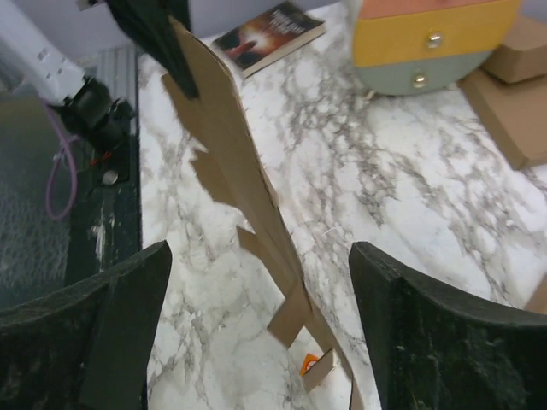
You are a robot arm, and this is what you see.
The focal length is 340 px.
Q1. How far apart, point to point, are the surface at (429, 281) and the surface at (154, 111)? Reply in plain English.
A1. The estimated distance from the surface at (154, 111) to the surface at (429, 281) is 695 mm.

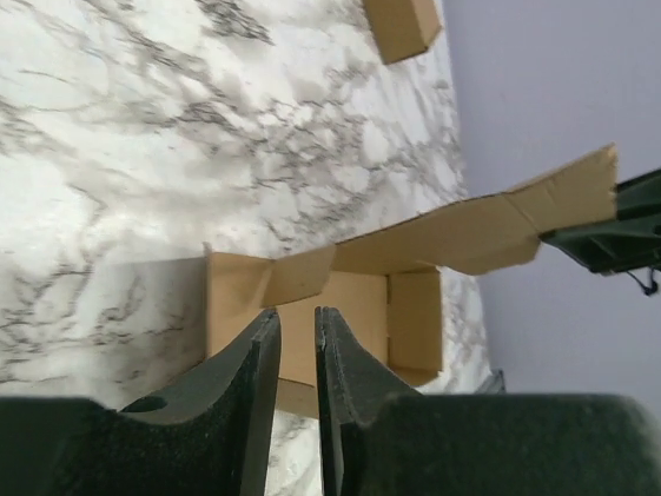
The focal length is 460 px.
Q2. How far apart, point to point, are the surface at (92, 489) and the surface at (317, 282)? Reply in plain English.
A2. The estimated distance from the surface at (317, 282) to the surface at (92, 489) is 214 mm.

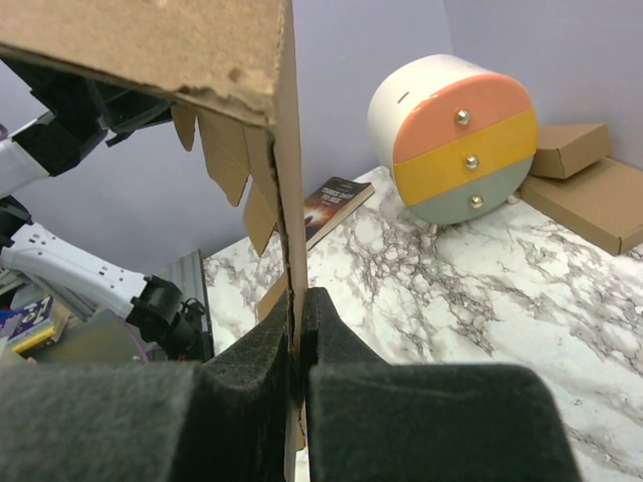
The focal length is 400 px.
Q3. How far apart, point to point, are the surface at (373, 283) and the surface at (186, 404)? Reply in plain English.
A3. The estimated distance from the surface at (186, 404) to the surface at (373, 283) is 658 mm.

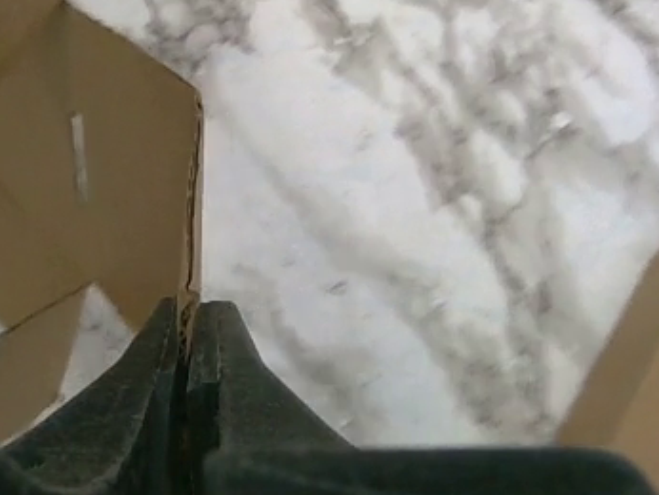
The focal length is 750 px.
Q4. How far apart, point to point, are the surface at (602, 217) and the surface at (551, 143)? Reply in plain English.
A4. The estimated distance from the surface at (551, 143) to the surface at (602, 217) is 44 mm.

